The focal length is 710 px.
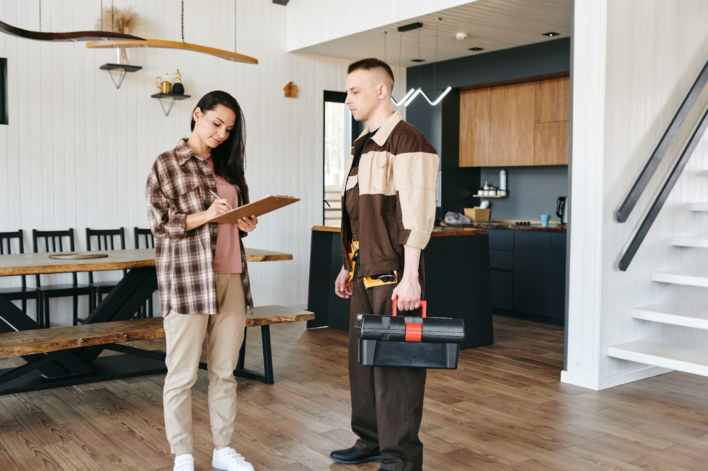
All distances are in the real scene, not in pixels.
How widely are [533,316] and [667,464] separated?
12.2ft

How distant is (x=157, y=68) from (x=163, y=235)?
163 inches

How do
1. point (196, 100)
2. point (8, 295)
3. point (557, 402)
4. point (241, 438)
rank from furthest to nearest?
point (196, 100) > point (8, 295) > point (557, 402) > point (241, 438)

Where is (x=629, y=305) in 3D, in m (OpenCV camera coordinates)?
(1.70, 0.43, 4.36)

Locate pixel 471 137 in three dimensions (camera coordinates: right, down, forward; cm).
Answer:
(126, -105, 766)

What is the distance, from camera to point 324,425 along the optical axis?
350 cm

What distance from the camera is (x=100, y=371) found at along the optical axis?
14.4ft

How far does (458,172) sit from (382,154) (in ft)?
17.5

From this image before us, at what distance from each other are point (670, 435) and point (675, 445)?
0.15 meters

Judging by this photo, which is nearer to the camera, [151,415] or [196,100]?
[151,415]

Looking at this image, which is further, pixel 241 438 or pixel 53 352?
pixel 53 352

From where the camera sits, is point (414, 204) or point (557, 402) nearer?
point (414, 204)

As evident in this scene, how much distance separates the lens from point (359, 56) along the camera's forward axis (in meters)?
7.36

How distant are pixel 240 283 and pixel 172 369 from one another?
0.41 metres

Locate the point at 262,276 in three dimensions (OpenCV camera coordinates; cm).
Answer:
(-90, 41, 700)

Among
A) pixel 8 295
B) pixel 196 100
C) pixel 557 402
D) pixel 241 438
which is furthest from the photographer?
pixel 196 100

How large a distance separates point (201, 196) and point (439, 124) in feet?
17.2

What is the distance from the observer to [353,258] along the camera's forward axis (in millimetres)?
2818

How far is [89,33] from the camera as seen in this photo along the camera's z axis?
3954mm

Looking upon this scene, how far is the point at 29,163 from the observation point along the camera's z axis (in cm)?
571

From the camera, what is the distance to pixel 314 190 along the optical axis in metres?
7.41

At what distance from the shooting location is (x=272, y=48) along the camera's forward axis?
7.01 meters

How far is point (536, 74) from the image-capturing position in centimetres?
661
